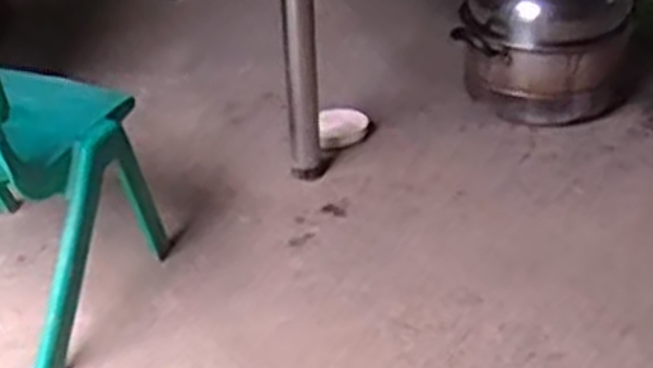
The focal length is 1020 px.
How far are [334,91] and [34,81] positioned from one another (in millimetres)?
603

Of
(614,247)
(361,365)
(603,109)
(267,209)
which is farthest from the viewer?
(603,109)

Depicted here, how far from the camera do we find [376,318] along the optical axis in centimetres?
136.5

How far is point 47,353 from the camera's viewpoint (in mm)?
1229

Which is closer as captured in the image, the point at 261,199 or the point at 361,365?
the point at 361,365

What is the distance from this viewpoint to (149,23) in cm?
224.5

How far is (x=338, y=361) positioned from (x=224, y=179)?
51.0 centimetres

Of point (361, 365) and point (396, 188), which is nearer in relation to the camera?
point (361, 365)

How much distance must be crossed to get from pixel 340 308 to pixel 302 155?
0.349 metres

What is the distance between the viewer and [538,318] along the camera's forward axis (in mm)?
1338

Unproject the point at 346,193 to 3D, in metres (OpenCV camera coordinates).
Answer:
(0.031, 0.015, 1.643)

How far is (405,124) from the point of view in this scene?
1.790m

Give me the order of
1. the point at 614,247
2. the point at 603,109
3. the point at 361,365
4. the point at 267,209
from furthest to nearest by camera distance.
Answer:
the point at 603,109, the point at 267,209, the point at 614,247, the point at 361,365

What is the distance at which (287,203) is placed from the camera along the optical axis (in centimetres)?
162.5

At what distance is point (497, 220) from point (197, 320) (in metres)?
0.480

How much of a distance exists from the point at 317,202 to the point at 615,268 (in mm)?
468

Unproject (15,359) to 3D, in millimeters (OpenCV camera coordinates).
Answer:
(-405, 230, 1297)

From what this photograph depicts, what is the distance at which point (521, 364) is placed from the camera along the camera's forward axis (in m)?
1.280

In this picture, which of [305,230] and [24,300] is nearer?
[24,300]

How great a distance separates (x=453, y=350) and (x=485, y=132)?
59.3cm

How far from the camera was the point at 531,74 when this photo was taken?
1739mm

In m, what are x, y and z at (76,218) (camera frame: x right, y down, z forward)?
(-0.312, 0.043, 1.251)

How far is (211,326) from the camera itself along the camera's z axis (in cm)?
135.4
